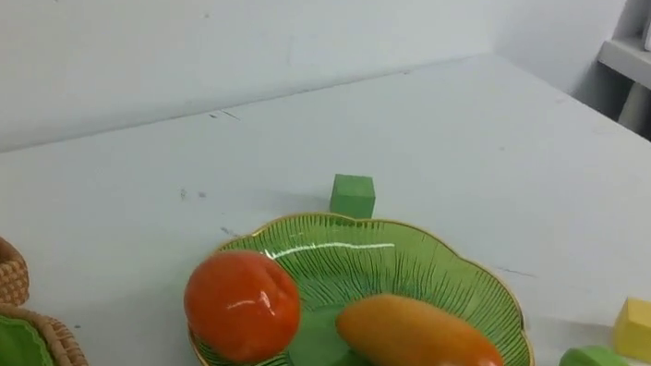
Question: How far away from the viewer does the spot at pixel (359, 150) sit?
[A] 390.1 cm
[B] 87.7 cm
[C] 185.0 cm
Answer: [B] 87.7 cm

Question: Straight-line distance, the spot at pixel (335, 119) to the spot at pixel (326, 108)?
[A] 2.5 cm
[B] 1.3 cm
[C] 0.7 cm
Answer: [A] 2.5 cm

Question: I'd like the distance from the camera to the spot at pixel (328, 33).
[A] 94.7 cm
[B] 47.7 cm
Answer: [A] 94.7 cm

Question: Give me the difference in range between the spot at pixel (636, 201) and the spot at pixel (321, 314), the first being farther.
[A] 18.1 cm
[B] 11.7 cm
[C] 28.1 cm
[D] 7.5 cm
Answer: [C] 28.1 cm

